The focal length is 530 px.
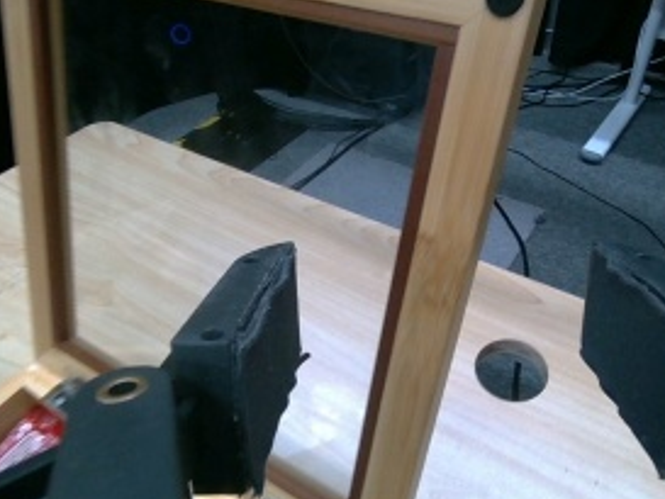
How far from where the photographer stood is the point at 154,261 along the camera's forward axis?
0.821 ft

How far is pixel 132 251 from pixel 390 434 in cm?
14.6

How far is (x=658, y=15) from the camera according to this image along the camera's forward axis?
1.441 metres

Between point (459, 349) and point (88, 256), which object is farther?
point (459, 349)

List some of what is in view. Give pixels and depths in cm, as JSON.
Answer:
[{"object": "table", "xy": [161, 230], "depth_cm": 24.1}, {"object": "upright glazed lid", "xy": [432, 242], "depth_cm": 16.0}]

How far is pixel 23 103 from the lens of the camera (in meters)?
0.247

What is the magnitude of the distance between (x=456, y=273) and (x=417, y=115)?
0.049 meters

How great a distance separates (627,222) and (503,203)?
329 mm

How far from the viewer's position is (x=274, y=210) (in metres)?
0.201

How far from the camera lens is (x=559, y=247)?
128.1cm

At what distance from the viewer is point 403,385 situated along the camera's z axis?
0.588 feet

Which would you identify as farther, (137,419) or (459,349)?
(459,349)

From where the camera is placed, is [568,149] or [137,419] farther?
[568,149]

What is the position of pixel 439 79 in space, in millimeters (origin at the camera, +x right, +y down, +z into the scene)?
(30, -48, 144)

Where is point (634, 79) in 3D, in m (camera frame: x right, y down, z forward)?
(0.985, -0.558, 1.606)

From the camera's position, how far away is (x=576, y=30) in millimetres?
1795

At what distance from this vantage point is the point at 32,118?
248mm
